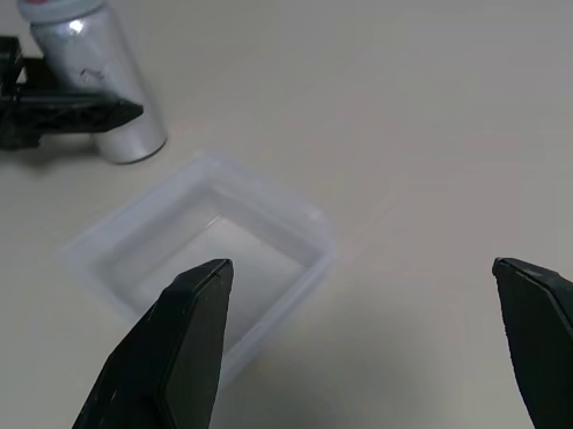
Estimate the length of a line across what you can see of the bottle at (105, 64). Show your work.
Real size ≈ 5.0 cm
Endpoints: (66, 85), (131, 52)
Size in pixels = √((131 − 66)² + (85 − 52)²) = 73 px
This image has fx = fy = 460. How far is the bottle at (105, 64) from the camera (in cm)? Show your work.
Distance from the camera = focal length × real size / size in pixels = 460 × 5.0 / 73 = 31.5 cm
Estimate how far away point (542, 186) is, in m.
0.294
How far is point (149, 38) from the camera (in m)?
0.527
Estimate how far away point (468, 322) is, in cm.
23.5
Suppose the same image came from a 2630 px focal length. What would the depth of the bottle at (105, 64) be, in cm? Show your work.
Distance from the camera = focal length × real size / size in pixels = 2630 × 5.0 / 73 = 180.1 cm
